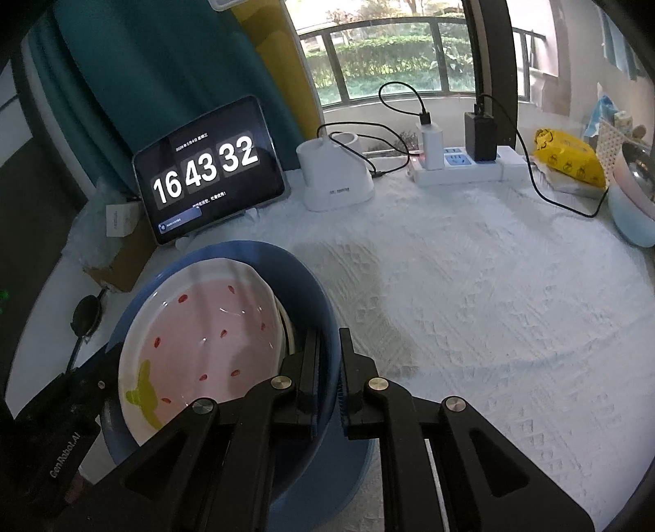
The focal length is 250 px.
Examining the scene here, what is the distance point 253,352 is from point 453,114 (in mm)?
1929

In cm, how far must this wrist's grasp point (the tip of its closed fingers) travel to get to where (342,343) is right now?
3.1

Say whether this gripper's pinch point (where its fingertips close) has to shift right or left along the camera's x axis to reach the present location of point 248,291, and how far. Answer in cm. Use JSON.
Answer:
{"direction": "left", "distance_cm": 4.3}

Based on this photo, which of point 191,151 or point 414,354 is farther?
point 191,151

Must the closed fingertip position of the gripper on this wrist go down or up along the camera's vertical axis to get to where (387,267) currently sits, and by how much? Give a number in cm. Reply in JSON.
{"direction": "up", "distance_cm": 3.7}

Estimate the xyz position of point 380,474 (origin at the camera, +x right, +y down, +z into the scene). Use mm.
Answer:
(39, 142, 127)

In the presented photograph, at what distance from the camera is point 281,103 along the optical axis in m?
0.312

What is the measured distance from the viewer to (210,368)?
5.94 inches

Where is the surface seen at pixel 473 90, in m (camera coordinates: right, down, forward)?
(1.135, -1.343, 1.308)

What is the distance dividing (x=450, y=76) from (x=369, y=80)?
0.622 metres

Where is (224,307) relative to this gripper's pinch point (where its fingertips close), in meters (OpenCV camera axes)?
(-0.065, -0.010, 0.022)

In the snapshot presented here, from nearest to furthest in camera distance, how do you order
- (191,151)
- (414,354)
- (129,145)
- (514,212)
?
(414,354) < (514,212) < (191,151) < (129,145)

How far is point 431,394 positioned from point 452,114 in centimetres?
188.9

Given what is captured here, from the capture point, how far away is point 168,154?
0.324 m

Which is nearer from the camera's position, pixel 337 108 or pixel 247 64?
pixel 247 64

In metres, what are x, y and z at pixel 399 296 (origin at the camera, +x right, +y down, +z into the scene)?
(0.068, 0.027, 0.219)

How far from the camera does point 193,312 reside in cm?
15.1

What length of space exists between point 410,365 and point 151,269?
1.347 feet

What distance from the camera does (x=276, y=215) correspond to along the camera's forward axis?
13.82 inches

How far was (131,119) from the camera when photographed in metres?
0.307

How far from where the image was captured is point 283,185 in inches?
13.97

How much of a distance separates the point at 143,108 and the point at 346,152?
0.371 meters

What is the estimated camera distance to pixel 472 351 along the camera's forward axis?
16.6cm

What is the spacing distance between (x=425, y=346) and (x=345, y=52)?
6.157 ft

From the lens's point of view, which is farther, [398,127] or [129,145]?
[398,127]

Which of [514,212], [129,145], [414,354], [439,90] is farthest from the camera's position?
[439,90]

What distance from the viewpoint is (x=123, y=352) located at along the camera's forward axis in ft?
0.374
